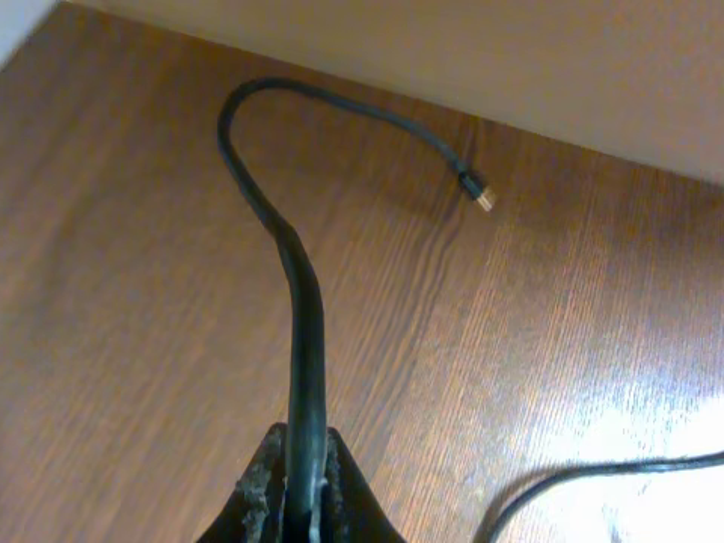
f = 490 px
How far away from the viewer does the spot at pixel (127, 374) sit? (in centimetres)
30.3 cm
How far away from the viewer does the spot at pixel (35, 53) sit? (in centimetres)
41.2 cm
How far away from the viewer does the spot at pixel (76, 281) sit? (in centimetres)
32.7 cm
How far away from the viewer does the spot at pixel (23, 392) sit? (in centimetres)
29.3 cm
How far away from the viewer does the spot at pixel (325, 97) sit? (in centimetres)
40.7 cm
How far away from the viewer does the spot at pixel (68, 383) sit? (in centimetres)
29.8 cm
